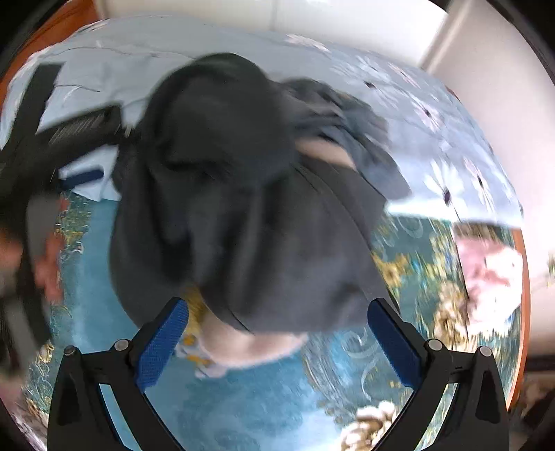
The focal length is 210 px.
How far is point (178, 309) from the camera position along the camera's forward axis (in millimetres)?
97

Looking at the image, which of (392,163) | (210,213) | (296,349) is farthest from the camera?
(296,349)

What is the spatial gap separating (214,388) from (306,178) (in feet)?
1.09

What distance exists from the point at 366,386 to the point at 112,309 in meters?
0.48

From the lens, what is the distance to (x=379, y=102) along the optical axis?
15.78 inches

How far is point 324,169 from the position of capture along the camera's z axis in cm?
20.4

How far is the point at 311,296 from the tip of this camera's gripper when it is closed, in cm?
7.0

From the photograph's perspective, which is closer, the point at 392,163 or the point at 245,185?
the point at 245,185

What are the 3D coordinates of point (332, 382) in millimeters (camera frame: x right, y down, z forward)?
(95, 240, 281)

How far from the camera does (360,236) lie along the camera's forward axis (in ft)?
0.64

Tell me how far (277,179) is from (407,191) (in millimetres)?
199

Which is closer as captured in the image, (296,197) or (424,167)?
(296,197)

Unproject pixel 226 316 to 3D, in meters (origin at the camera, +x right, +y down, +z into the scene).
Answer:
(-0.045, 0.074, 0.183)

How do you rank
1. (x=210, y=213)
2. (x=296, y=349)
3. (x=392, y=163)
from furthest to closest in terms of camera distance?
(x=296, y=349) > (x=392, y=163) > (x=210, y=213)

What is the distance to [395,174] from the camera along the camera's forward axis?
240 millimetres

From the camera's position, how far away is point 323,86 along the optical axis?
0.722 feet

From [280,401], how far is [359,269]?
25.4cm

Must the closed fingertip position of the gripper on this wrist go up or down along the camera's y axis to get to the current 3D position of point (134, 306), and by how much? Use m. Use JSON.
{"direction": "down", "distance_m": 0.040}

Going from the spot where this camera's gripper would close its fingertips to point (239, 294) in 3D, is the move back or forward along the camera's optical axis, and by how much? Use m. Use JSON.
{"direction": "forward", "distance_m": 0.048}

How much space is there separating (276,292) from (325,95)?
23.7 centimetres

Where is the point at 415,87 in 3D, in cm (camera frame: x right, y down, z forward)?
(49.3, -52.5, 47.8)

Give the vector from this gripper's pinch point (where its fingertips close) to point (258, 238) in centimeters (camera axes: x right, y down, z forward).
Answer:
(-1.5, -3.5, 4.8)

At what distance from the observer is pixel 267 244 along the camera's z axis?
177 mm

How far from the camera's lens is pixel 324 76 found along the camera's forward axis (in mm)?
421

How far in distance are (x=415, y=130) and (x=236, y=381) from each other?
0.64m

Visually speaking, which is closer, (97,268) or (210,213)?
(210,213)

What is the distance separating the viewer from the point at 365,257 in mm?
197
